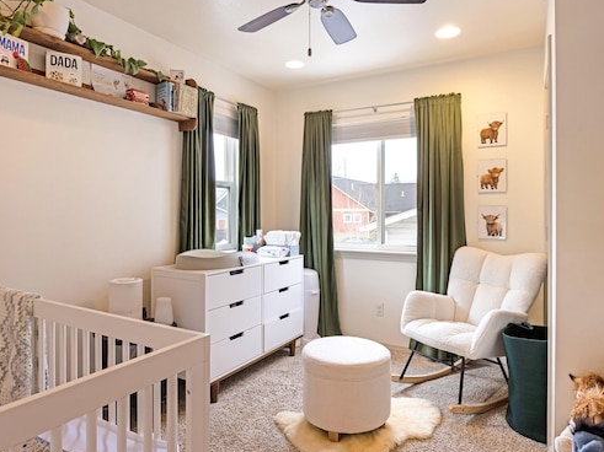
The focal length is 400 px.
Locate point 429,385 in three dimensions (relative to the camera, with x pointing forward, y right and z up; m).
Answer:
(2.75, 0.88, -1.10)

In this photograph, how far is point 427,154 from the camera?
3.23 meters

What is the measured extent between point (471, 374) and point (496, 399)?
17.1 inches

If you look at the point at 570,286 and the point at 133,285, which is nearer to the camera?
the point at 570,286

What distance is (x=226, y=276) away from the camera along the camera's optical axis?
8.60 feet

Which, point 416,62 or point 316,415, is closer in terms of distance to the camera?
point 316,415

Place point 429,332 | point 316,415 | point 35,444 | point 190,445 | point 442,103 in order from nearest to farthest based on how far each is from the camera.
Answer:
point 190,445 → point 35,444 → point 316,415 → point 429,332 → point 442,103

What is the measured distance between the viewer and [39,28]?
1.96 m

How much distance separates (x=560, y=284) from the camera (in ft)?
5.19

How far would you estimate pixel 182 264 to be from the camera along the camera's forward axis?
2.62 m

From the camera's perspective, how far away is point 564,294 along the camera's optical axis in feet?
5.17

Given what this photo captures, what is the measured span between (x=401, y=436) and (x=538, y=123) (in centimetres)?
235

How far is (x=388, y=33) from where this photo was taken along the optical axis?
2.68 metres

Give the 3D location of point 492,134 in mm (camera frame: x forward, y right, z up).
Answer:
(3043, 1480, 711)

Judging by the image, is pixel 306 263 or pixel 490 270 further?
pixel 306 263

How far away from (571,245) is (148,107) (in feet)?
7.94

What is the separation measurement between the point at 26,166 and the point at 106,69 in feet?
2.54

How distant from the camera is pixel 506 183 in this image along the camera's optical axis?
3.01 m

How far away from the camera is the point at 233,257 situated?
8.83 feet

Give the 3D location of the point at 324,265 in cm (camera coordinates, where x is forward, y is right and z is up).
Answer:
(368, 21, -37)

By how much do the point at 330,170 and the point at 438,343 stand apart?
1819 mm

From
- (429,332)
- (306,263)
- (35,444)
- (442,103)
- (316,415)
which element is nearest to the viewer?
(35,444)

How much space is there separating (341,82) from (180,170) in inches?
67.8
